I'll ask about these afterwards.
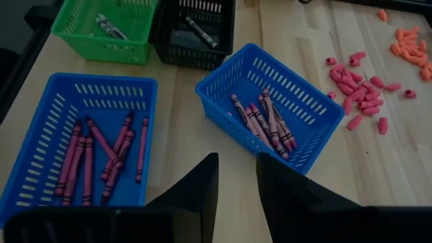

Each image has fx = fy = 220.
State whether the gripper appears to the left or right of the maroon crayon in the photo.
right

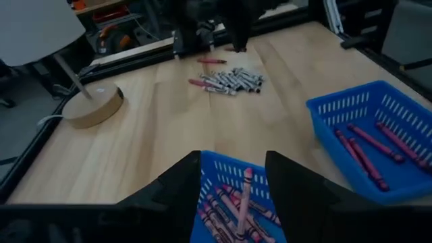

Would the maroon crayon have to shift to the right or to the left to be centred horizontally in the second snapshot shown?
left

